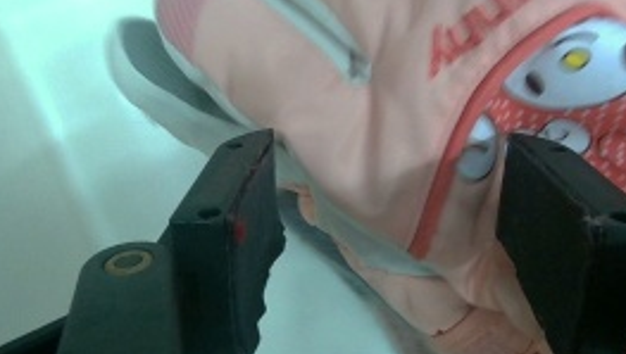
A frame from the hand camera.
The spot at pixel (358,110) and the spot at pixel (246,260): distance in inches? 1.5 in
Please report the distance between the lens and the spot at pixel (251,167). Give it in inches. 3.3 in
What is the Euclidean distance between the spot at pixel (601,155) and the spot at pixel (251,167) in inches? 2.4 in
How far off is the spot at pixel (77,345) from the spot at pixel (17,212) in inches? 6.3 in
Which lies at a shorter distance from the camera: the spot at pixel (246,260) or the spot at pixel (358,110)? the spot at pixel (246,260)
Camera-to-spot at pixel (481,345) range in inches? 4.3 in
